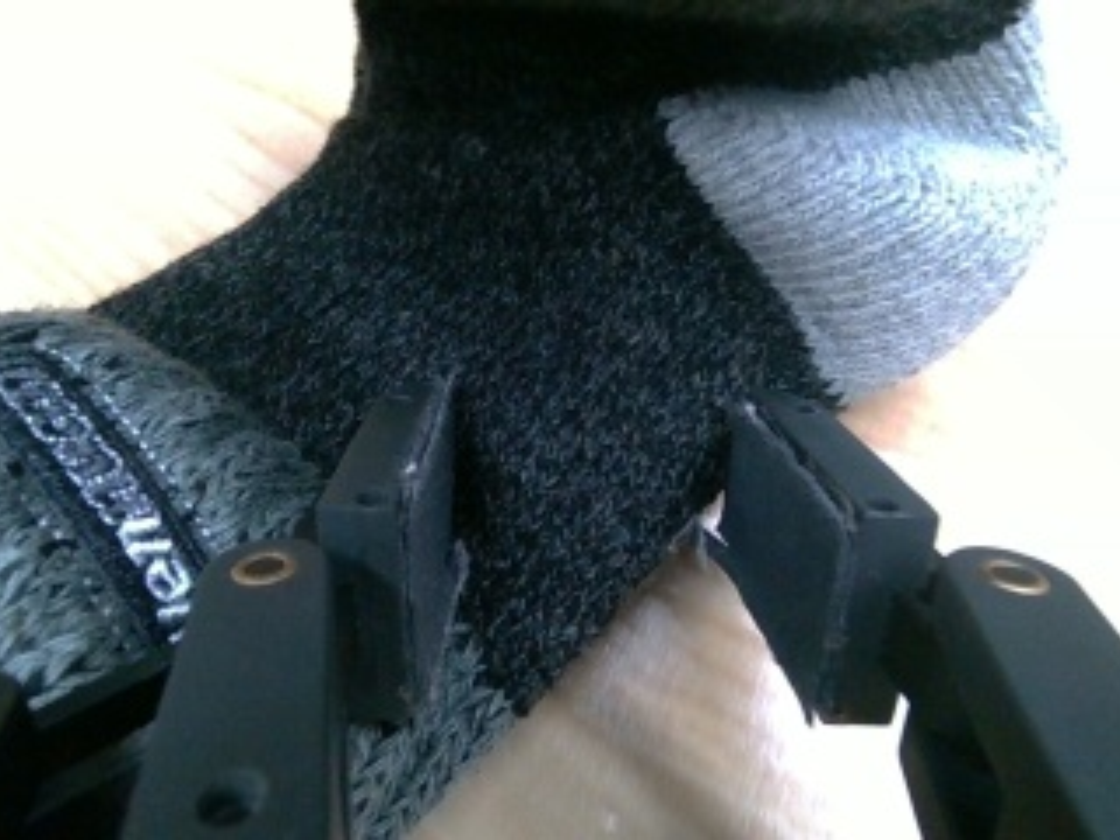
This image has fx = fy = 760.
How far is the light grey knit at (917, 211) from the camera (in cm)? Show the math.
Real size ≈ 4.7 cm
Endpoints: (749, 251), (1056, 179)
Size in the image = sqrt((1056 - 749)^2 + (251 - 179)^2) = 315 px
Depth = focal length * real size / size in the image = 760 * 4.7 / 315 = 11.3 cm
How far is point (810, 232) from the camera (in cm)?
11.2
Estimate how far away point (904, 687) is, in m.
0.069
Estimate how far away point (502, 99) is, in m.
0.117
